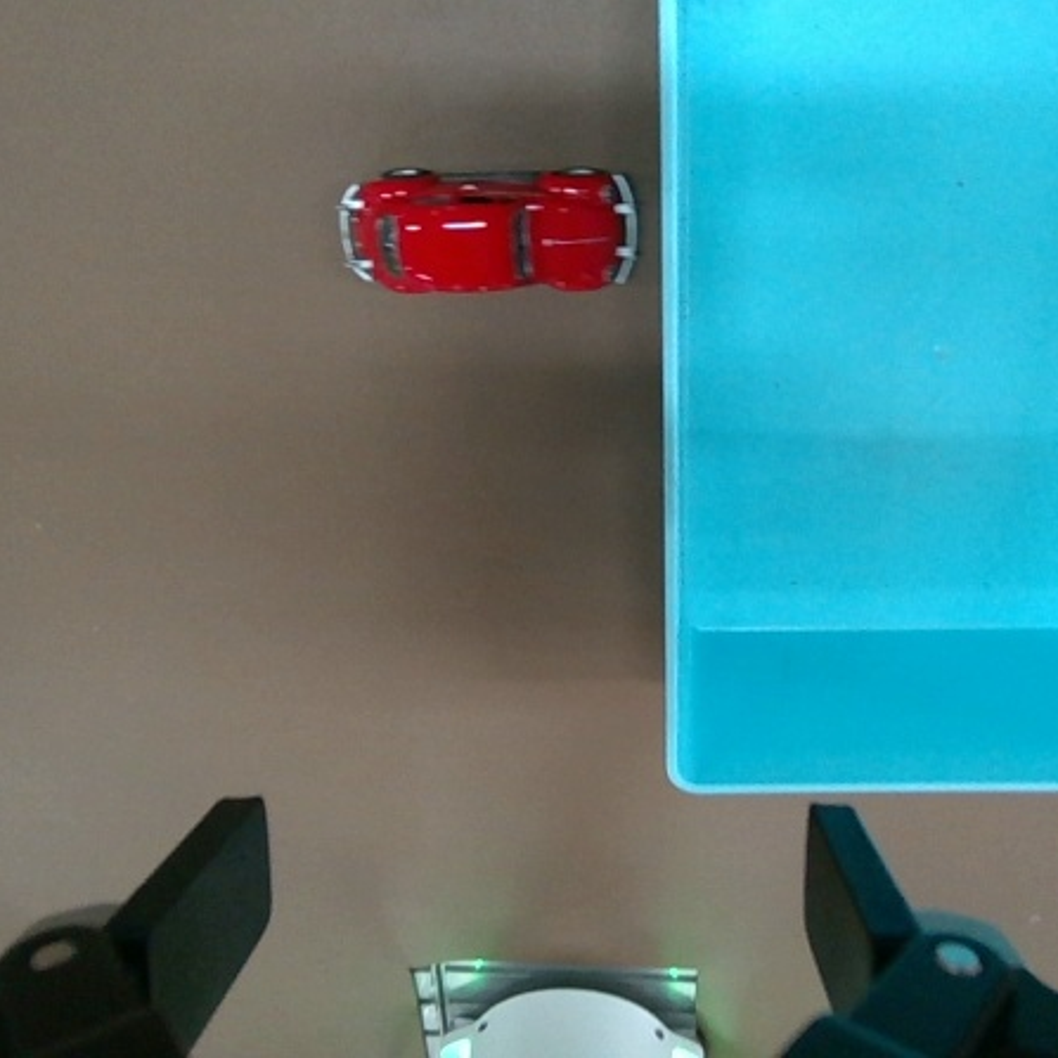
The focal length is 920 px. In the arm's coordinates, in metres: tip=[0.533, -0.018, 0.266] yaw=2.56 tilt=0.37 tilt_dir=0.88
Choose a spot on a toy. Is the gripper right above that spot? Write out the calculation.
Toy: pixel (420, 230)
Going straight down, the gripper lands at: (598, 344)
Offset right in the picture ≈ -0.064 m
Offset up in the picture ≈ 0.057 m
Picture right, in the arm's axes = (cos(yaw), sin(yaw)) = (cos(2.56), sin(2.56)) = (-0.836, 0.549)
Picture up, in the arm's axes = (-sin(yaw), cos(yaw)) = (-0.549, -0.836)
Move = offset right * picture right + offset up * picture up = -0.064 * (-0.836, 0.549) + 0.057 * (-0.549, -0.836) = (0.022, -0.083) m
Target = tip + move = (0.533, -0.018) + (0.022, -0.083) = (0.555, -0.101) m
Distance to move = sqrt(0.022^2 + (-0.083)^2) = 0.086 m
Lined up (within 0.02 m)? 0.086 >= 0.02, so no
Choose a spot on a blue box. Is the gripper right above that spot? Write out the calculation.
Blue box: pixel (1014, 188)
Going straight down, the gripper lands at: (598, 344)
Offset right in the picture ≈ 0.166 m
Offset up in the picture ≈ 0.066 m
Picture right, in the arm's axes = (cos(yaw), sin(yaw)) = (cos(2.56), sin(2.56)) = (-0.836, 0.549)
Picture up, in the arm's axes = (-sin(yaw), cos(yaw)) = (-0.549, -0.836)
Move = offset right * picture right + offset up * picture up = 0.166 * (-0.836, 0.549) + 0.066 * (-0.549, -0.836) = (-0.175, 0.036) m
Target = tip + move = (0.533, -0.018) + (-0.175, 0.036) = (0.358, 0.018) m
Distance to move = sqrt((-0.175)^2 + 0.036^2) = 0.179 m
Lined up (within 0.02 m)? 0.179 >= 0.02, so no
